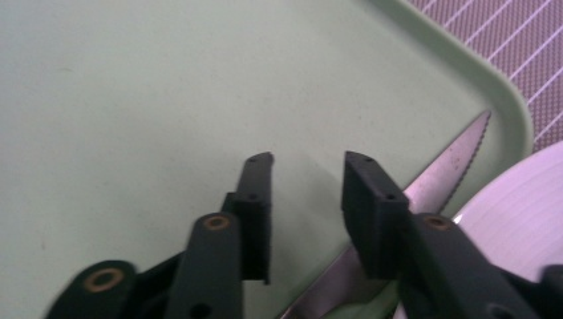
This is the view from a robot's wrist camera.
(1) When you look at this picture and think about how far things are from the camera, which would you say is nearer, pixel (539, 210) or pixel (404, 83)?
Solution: pixel (539, 210)
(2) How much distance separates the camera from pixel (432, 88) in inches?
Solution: 5.2
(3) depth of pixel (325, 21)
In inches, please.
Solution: 5.7
